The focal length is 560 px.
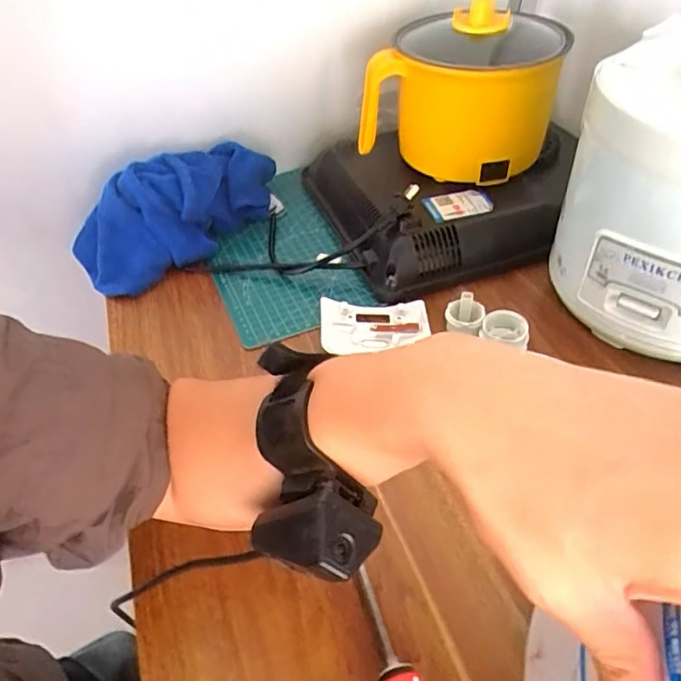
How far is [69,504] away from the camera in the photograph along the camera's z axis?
10.99 inches

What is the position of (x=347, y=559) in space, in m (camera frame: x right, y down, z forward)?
(0.003, 0.090, 0.230)

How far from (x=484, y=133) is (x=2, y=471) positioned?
567 millimetres

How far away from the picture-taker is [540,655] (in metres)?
0.264

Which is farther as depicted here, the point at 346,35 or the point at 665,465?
the point at 346,35

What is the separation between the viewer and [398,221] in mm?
543

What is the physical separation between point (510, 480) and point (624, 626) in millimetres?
58

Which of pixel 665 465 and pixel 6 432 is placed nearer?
pixel 665 465

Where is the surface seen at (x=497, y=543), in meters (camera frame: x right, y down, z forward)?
(0.052, 0.067, 0.185)

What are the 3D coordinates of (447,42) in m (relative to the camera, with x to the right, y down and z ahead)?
(0.114, -0.318, 0.596)

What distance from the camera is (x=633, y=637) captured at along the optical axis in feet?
0.576

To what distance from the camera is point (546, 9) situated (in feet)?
1.946

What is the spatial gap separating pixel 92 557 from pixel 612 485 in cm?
27.8

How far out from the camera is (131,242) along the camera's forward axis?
0.610m

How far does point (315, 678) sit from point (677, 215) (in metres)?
0.432

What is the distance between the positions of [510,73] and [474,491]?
1.430 feet

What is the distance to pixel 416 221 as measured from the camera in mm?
544

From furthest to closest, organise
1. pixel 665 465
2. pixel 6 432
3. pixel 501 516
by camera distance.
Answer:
pixel 6 432 → pixel 501 516 → pixel 665 465

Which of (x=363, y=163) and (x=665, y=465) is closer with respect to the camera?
(x=665, y=465)

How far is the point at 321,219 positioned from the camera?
66.9 cm

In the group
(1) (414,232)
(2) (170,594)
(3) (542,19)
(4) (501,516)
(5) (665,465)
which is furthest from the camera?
(3) (542,19)

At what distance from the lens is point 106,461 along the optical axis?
28.7 centimetres

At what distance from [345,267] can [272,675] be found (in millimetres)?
375
